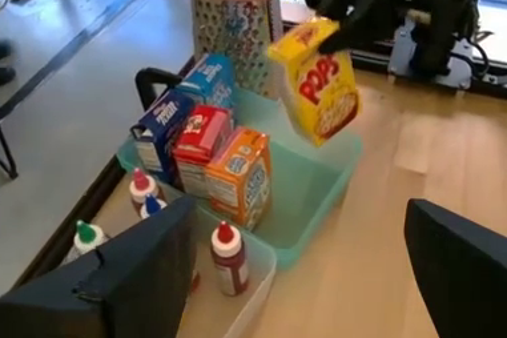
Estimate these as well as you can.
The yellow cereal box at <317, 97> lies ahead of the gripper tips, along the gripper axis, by 33.7 cm.
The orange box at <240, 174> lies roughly 31.7 cm from the fingertips.
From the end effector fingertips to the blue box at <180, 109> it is 40.1 cm.
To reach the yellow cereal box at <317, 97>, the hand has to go right.
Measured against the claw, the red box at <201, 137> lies left.
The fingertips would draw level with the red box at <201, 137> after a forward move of 33.2 cm.
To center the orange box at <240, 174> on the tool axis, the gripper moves 3.1 cm to the left and 12.0 cm down.
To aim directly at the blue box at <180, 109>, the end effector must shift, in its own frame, down.
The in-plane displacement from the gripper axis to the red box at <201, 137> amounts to 7.4 cm to the left and 9.6 cm down.
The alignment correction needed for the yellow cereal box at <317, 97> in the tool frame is 4.7 cm to the right and 5.4 cm down.
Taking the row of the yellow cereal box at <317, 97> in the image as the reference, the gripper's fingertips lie below it.
